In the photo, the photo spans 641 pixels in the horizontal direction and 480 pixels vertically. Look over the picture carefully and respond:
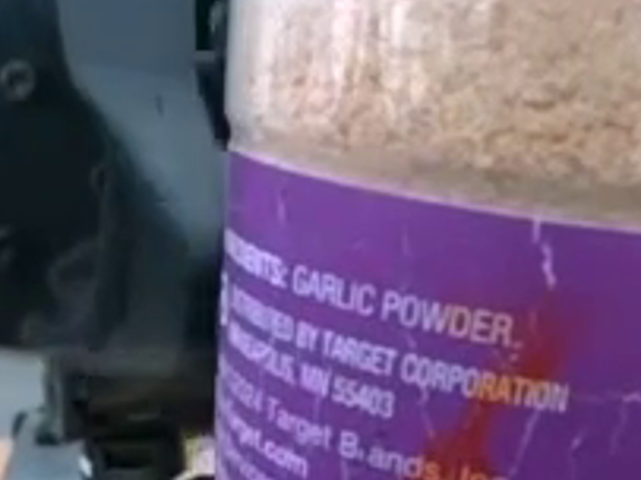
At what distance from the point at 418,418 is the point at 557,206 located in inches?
0.61

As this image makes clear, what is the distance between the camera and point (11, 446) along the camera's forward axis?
652 mm

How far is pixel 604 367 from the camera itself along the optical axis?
2.42 inches

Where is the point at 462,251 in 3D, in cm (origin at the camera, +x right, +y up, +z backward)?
(0.8, -0.1, -6.1)

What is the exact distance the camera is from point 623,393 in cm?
6.2

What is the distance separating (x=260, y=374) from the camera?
0.071 m

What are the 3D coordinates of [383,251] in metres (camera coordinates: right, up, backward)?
(0.004, -0.001, -0.063)

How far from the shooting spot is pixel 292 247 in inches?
2.65

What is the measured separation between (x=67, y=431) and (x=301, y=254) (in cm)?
53.2

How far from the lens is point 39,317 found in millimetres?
150

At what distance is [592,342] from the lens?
61 mm

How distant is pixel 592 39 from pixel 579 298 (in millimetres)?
15

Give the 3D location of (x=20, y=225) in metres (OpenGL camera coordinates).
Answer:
(-0.044, 0.002, -0.149)

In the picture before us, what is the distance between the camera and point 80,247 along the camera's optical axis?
0.148 meters

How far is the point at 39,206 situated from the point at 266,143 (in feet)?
0.290

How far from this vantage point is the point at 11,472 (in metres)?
0.576
